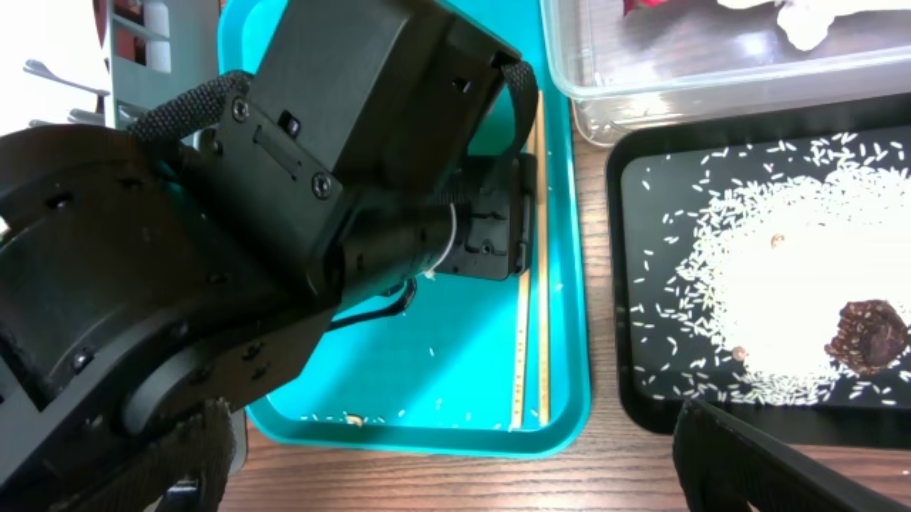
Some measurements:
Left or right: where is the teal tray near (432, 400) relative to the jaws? left
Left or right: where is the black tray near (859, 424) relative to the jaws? right
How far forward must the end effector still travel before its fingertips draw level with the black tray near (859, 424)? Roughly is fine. 13 centimetres
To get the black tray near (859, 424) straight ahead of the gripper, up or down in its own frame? down
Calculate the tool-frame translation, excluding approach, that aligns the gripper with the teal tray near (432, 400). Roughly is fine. left by 2 centimetres / down by 18 centimetres
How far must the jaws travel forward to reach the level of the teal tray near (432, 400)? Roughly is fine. 21 centimetres
